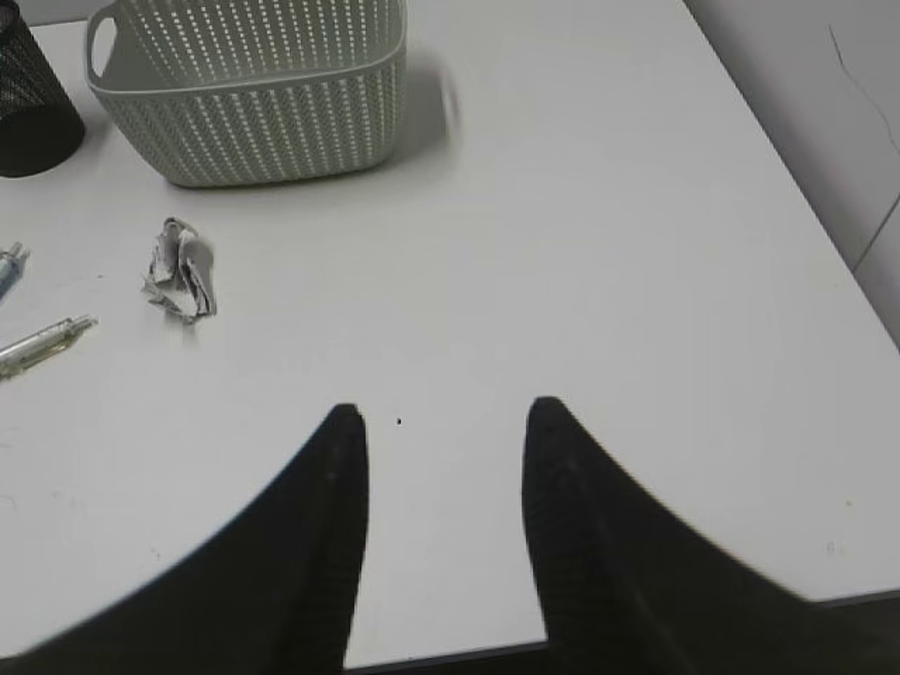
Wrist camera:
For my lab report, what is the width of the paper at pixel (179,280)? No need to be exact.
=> 0.04 m
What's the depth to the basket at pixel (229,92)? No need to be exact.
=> 0.42 m
